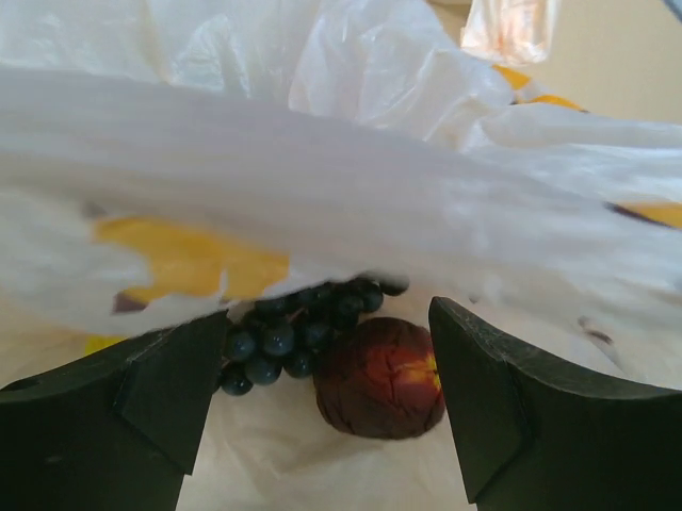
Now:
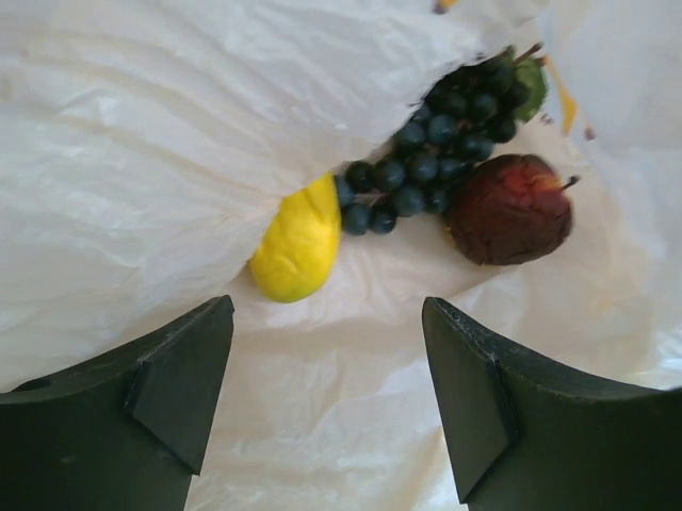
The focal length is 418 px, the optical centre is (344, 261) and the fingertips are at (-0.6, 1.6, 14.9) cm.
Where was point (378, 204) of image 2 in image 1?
[228, 368]
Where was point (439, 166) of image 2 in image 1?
[302, 333]
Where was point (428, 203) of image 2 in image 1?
[291, 368]
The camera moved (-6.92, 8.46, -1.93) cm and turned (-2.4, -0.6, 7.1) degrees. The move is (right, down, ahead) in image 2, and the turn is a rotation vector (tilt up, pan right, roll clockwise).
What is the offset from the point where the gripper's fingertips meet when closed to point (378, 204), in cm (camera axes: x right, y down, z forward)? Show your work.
Same point in image 1: (228, 368)
Lens distortion: small
Without the rotation = (228, 368) rotated by (2.4, 0.6, -7.1) degrees = (247, 362)
Shift in y = 362 - 204 = 158 px
Pixels from centre = 362 - 261 = 101 px
Depth = (focal length × move down - pixels from centre × move ahead) / shift = (418 × 8.46 - 101 × (-1.93)) / 158 = (3536.28 - (-194.93)) / 158 = 3731.21 / 158 = 23.6 cm
Right of the camera = (x - centre x) × depth / focal length = (378 - 344) × 23.6 / 418 = 1.9 cm
Down from the camera = (y - centre y) × depth / focal length = (204 - 261) × 23.6 / 418 = -3.2 cm
Offset = (right, down, depth) - fingertips = (1.9, -3.2, 23.6) - (-0.6, 1.6, 14.9) = (2.5, -4.8, 8.7) cm
Between the fingers? no
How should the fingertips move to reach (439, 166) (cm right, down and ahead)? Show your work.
Same point in image 1: (302, 333)
Lens distortion: small
Without the rotation = (302, 333) rotated by (2.4, 0.6, -7.1) degrees = (315, 319)
Shift in y = 319 - 166 = 153 px
Pixels from centre = 319 - 261 = 58 px
Depth = (focal length × move down - pixels from centre × move ahead) / shift = (418 × 8.46 - 58 × (-1.93)) / 153 = (3536.28 - (-111.94)) / 153 = 3648.22 / 153 = 23.8 cm
Right of the camera = (x - centre x) × depth / focal length = (439 - 344) × 23.8 / 418 = 5.4 cm
Down from the camera = (y - centre y) × depth / focal length = (166 - 261) × 23.8 / 418 = -5.4 cm
Offset = (right, down, depth) - fingertips = (5.4, -5.4, 23.8) - (-0.6, 1.6, 14.9) = (6.0, -7.0, 8.9) cm
Between the fingers? no
